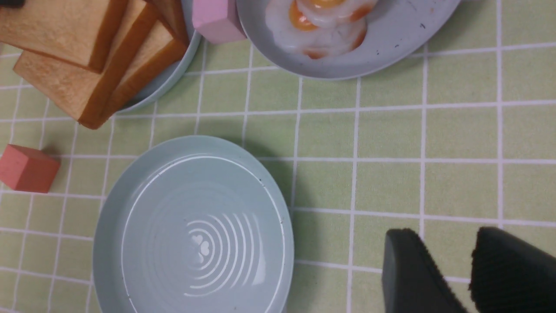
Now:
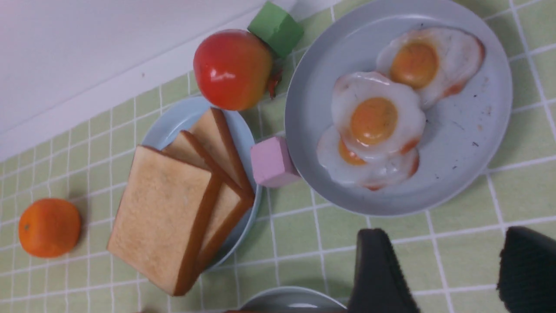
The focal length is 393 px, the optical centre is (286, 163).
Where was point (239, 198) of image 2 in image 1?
[170, 37]
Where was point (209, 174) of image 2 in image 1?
[144, 3]
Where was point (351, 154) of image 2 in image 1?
[300, 19]
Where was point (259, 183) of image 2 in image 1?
[196, 29]
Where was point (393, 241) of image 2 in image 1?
[319, 110]
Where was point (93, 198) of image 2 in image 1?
hidden
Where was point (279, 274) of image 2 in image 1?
[198, 129]
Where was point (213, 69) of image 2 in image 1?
out of view
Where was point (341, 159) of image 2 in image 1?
[289, 22]
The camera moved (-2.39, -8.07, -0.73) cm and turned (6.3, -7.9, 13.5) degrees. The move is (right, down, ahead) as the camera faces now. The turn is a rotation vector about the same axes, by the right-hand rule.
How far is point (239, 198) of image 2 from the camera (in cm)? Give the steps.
In image 1: (170, 37)
Lens distortion: small
With the camera's turn undone = (170, 37) rotated by (-6.3, 7.9, -13.5) degrees = (209, 109)
Disparity in y = 109 − 198 = -89 px
Pixels from centre = 109 − 163 = -54 px
Depth = (focal length × move down − pixels from centre × move ahead) / disparity = (393 × (-8.07) − (-54) × (-0.73)) / (-89) = (-3171.51 − 39.42) / (-89) = -3210.93 / (-89) = 36.1 cm
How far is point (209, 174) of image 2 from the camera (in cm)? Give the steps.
In image 1: (144, 3)
Lens distortion: small
With the camera's turn undone = (144, 3) rotated by (-6.3, 7.9, -13.5) degrees = (180, 85)
Disparity in y = 85 − 174 = -89 px
Pixels from centre = 85 − 163 = -78 px
Depth = (focal length × move down − pixels from centre × move ahead) / disparity = (393 × (-8.07) − (-78) × (-0.73)) / (-89) = (-3171.51 − 56.94) / (-89) = -3228.45 / (-89) = 36.3 cm
